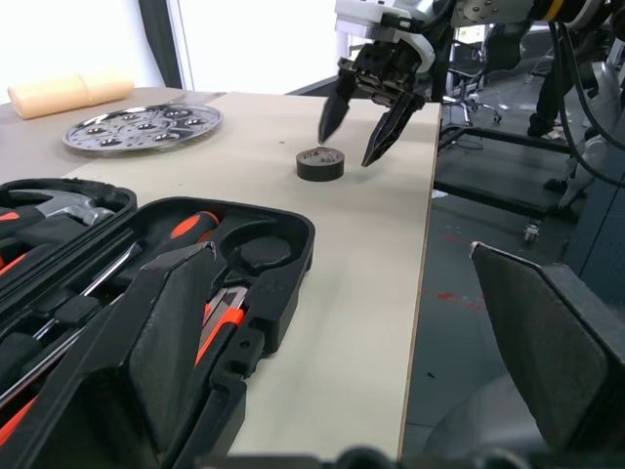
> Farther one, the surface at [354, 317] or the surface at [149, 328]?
surface at [354, 317]
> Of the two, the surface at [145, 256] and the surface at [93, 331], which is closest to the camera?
surface at [93, 331]
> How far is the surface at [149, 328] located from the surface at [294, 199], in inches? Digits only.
11.5
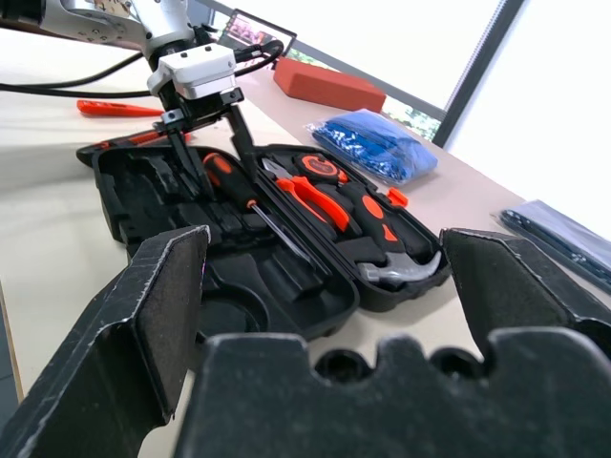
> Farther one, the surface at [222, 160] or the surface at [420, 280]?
surface at [222, 160]
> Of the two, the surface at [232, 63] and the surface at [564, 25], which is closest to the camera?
surface at [232, 63]
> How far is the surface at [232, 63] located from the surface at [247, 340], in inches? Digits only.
11.0
